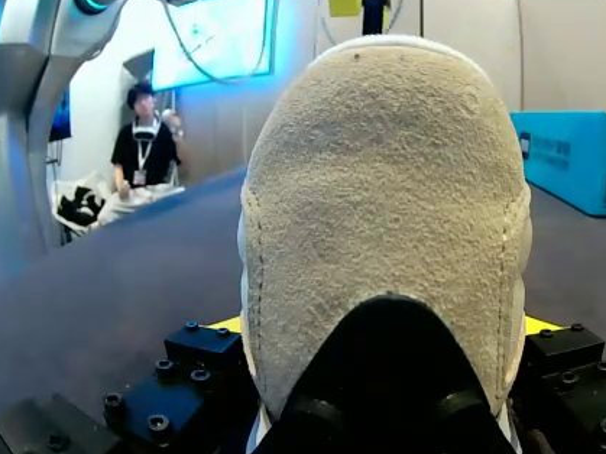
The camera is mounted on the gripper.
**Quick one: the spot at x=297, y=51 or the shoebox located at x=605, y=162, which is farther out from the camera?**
spot at x=297, y=51

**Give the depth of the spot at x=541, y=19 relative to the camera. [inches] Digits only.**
43.2

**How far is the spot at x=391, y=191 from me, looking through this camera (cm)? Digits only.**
5.7

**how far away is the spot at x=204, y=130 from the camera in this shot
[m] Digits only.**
2.177

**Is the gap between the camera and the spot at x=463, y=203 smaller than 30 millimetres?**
No.

